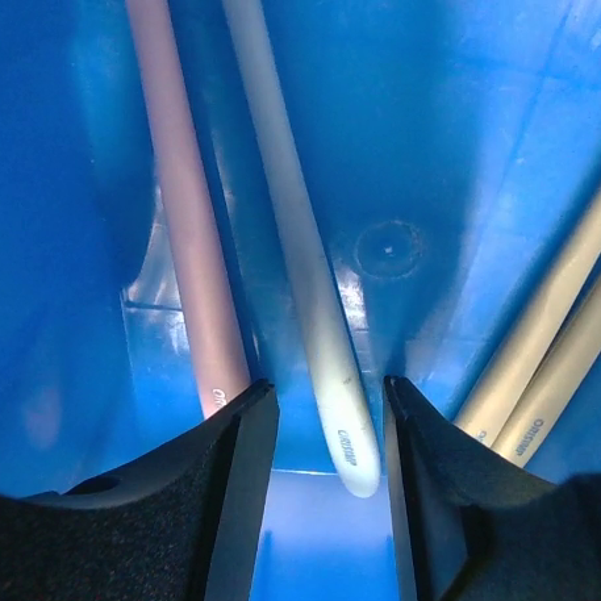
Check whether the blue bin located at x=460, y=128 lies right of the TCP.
yep
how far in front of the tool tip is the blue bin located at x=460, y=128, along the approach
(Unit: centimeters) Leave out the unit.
1.3
